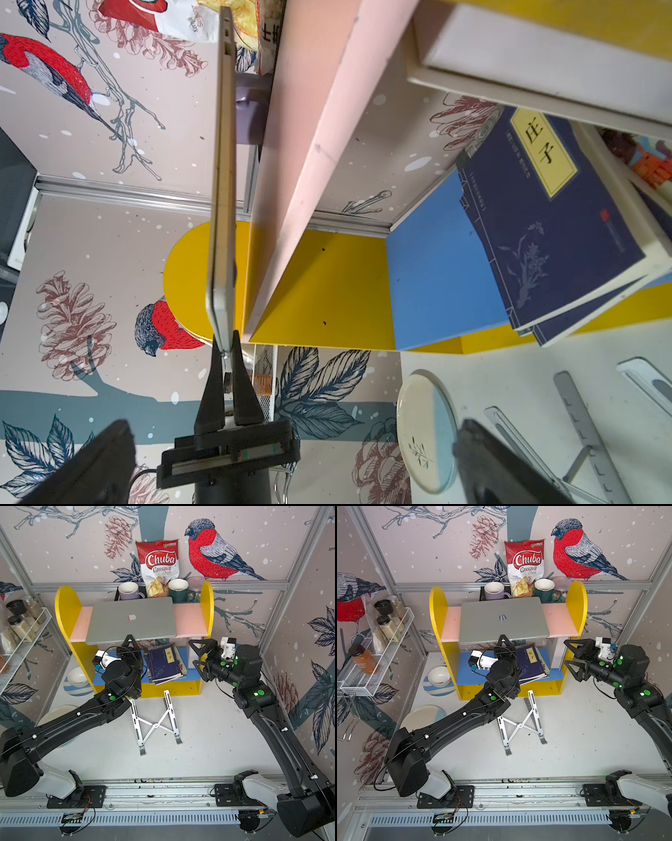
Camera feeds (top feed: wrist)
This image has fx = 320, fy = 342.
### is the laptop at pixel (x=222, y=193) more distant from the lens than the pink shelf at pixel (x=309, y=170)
yes

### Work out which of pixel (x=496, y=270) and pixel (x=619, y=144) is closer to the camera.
Looking at pixel (x=496, y=270) and pixel (x=619, y=144), what sits nearer the lens is pixel (x=619, y=144).

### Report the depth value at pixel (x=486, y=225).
Looking through the camera, pixel (x=486, y=225) is about 37.0 cm away.

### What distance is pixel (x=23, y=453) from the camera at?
Judging by eye, pixel (x=23, y=453) is 57.5 cm from the camera.

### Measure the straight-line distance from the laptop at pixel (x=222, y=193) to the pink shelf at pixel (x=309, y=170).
From the laptop at pixel (x=222, y=193) to the pink shelf at pixel (x=309, y=170) it is 5.8 cm.

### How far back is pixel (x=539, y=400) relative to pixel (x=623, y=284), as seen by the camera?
Along the viewing axis, pixel (x=539, y=400) lies beyond pixel (x=623, y=284) by 23.3 cm.

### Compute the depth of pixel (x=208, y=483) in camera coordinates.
In this image, the depth of pixel (x=208, y=483) is roughly 21.3 cm.

